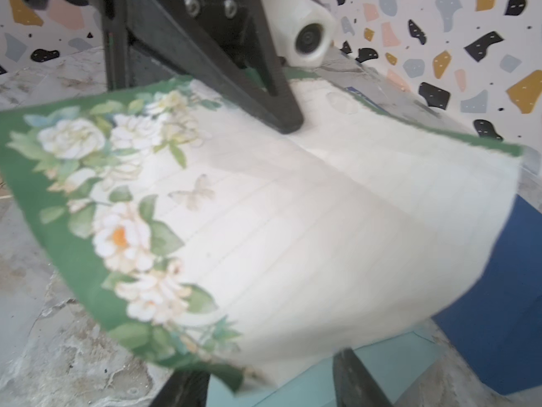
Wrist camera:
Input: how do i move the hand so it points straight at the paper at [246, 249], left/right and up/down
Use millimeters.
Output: 8 to the left; 41 up
